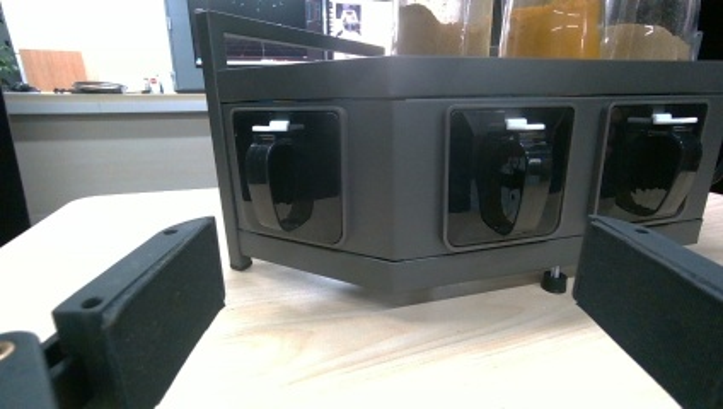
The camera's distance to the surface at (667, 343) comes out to 7.0 centimetres.
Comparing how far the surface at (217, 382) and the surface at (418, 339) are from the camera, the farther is the surface at (418, 339).
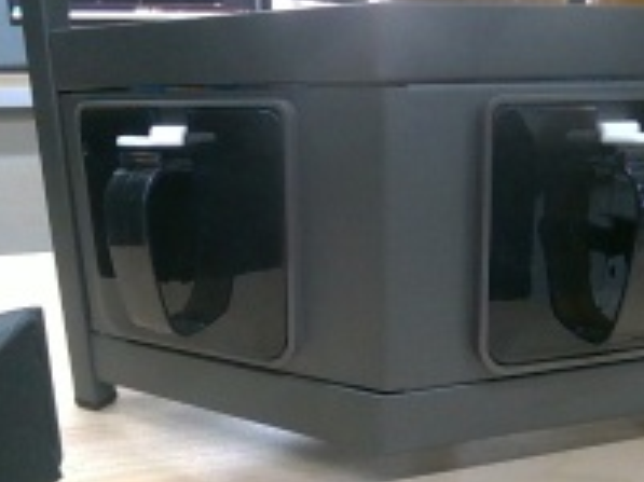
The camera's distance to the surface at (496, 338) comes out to 21.0 centimetres.
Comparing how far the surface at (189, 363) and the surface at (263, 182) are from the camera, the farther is the surface at (189, 363).
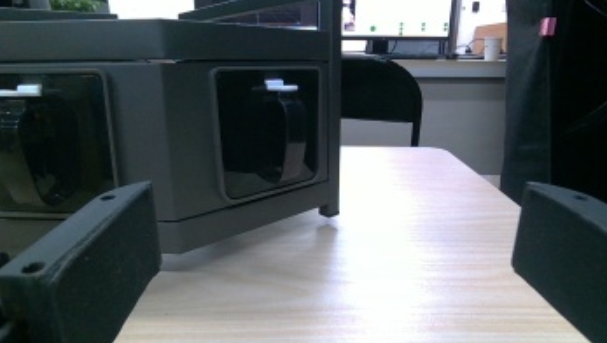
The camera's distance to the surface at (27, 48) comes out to 19.7 centimetres.
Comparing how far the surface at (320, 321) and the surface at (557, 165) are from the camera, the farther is the surface at (557, 165).
